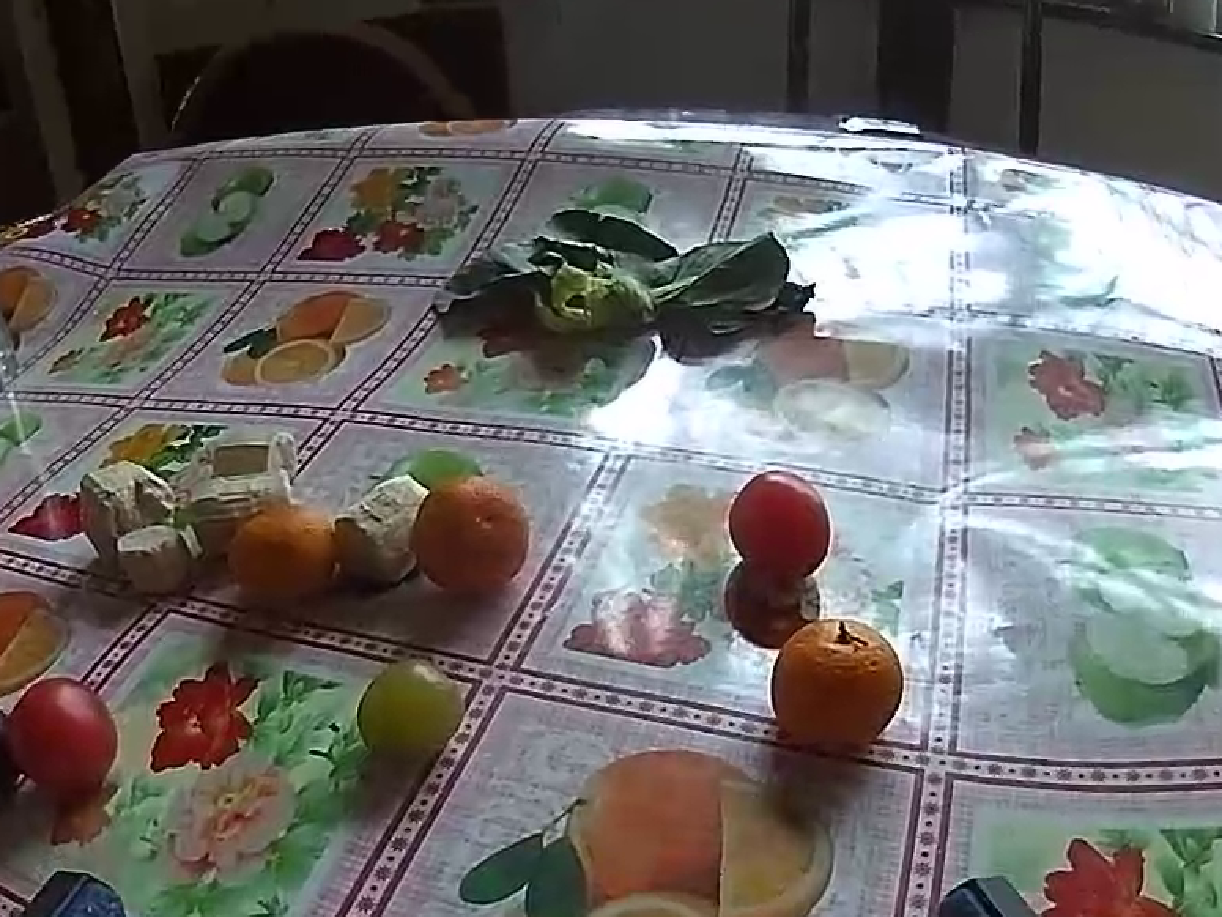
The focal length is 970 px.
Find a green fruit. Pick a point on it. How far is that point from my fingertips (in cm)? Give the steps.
Where the fingertips would meet: pixel (532, 868), depth: about 12.9 cm
Green fruit: pixel (413, 708), depth: about 24.7 cm
Ahead = object depth - fingertip depth = 24.7 - 12.9 = 11.8 cm
Right of the fingertips: about -3.0 cm
Down from the fingertips: about -0.9 cm
Straight-line distance = sqrt(ahead^2 + right^2 + down^2) = sqrt(11.8^2 + (-3.0)^2 + (-0.9)^2) = 12.2 cm
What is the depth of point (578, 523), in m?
0.33
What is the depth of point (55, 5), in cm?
150.7
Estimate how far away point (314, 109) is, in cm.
169.9
